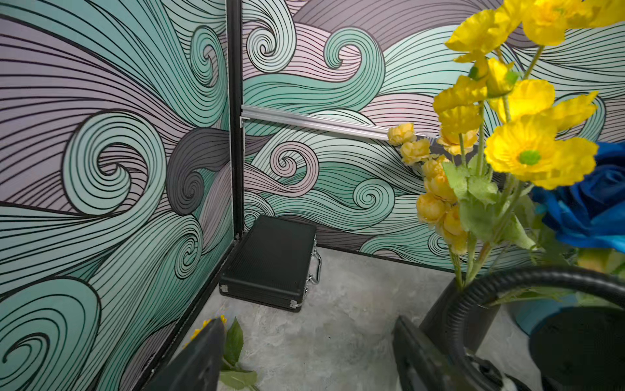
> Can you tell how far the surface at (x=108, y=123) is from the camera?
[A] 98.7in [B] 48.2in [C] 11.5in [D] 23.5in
C
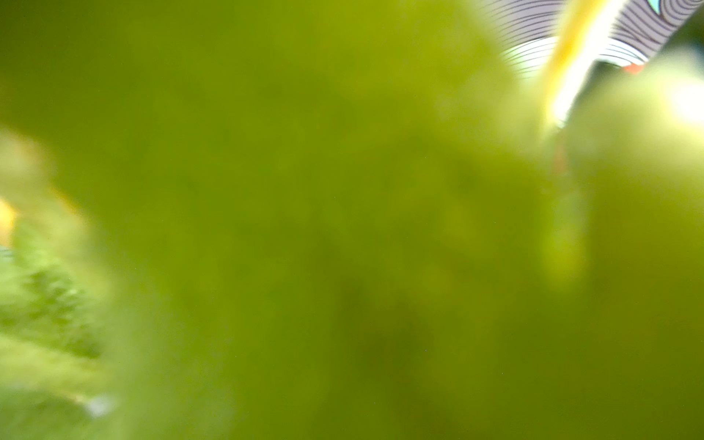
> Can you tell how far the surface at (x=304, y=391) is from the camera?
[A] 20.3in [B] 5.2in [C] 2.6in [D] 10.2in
C
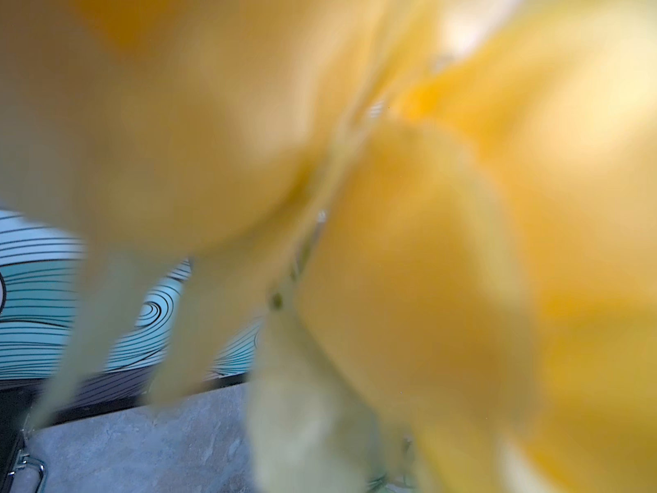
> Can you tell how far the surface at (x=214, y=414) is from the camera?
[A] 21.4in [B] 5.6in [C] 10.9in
A
